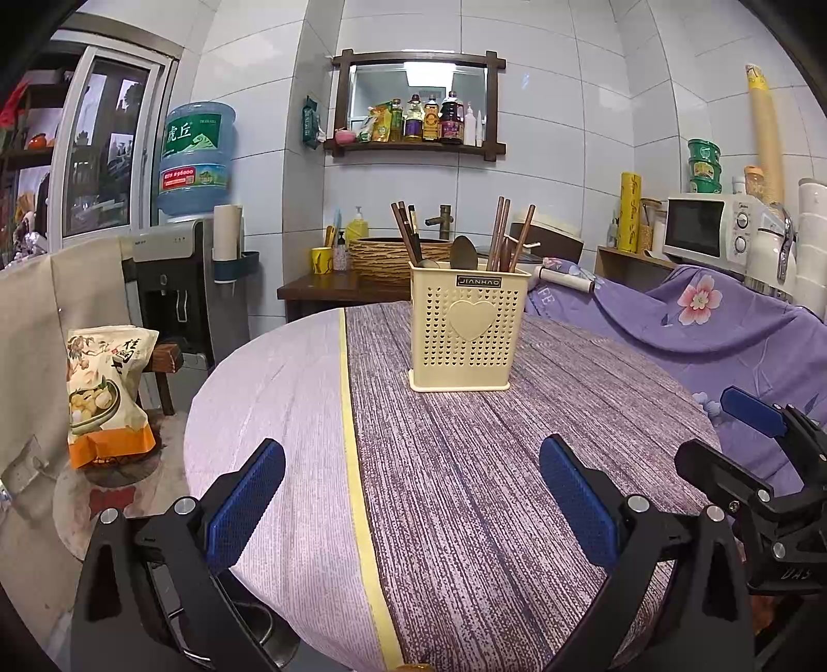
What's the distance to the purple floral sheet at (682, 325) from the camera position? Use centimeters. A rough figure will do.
64 cm

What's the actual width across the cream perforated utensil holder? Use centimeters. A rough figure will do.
13 cm

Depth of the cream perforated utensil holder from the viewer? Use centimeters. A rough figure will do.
36 cm

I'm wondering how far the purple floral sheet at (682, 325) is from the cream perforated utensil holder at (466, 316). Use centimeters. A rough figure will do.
74 cm

